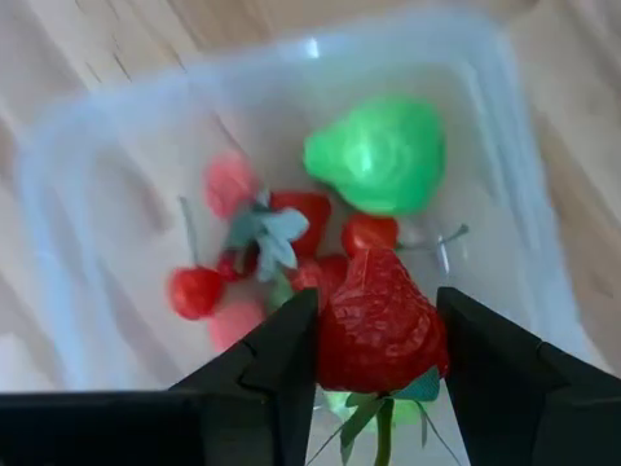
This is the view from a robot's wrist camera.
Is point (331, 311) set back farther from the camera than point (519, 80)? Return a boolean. false
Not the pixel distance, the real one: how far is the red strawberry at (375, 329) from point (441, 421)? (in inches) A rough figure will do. That's roughly 6 inches.
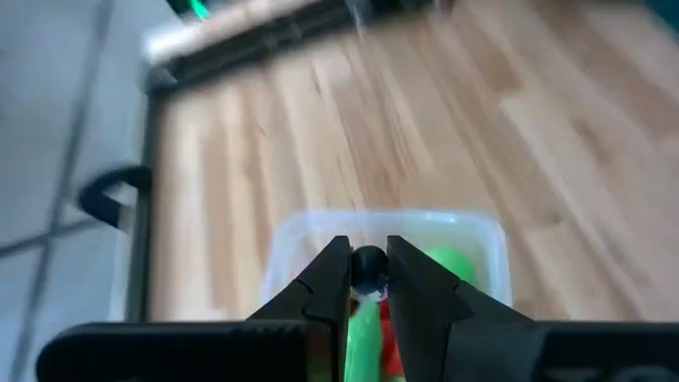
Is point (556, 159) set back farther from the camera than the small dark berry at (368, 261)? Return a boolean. true
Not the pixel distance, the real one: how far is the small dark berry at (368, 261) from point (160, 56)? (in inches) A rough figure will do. That's roughly 23 inches.
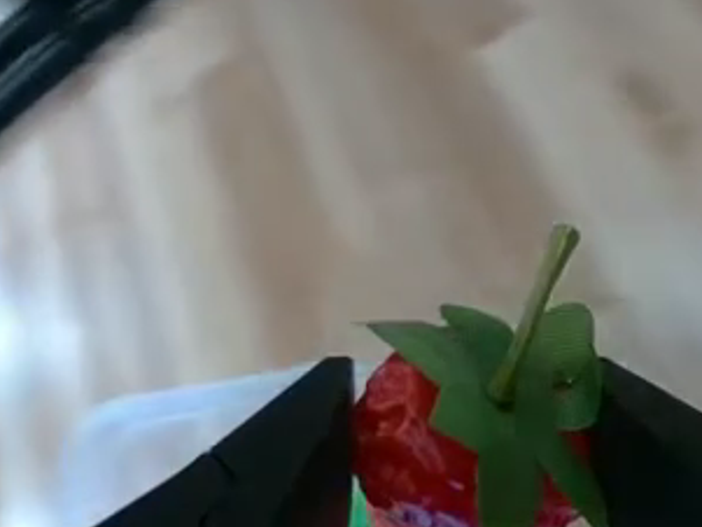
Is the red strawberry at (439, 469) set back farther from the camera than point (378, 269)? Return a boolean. false
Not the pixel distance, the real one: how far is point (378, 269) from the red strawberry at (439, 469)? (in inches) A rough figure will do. That's roughly 11 inches.
